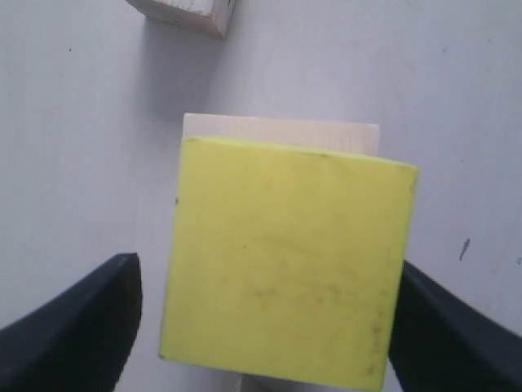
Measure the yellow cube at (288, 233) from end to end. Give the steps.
Physical size ≈ 5.9 cm
Opposite edges: (269, 375), (301, 148)
Size in the image = √((301 − 269)² + (375 − 148)²) = 229 px
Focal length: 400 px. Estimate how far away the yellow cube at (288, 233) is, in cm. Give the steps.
Distance from the camera = focal length × physical size / size in the image = 400 × 5.9 / 229 = 10.3 cm
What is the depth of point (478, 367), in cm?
7.0
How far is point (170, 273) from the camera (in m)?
0.105
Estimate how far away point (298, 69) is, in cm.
23.3
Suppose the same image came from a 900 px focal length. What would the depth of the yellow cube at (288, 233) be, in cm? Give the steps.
Distance from the camera = focal length × physical size / size in the image = 900 × 5.9 / 229 = 23.2 cm
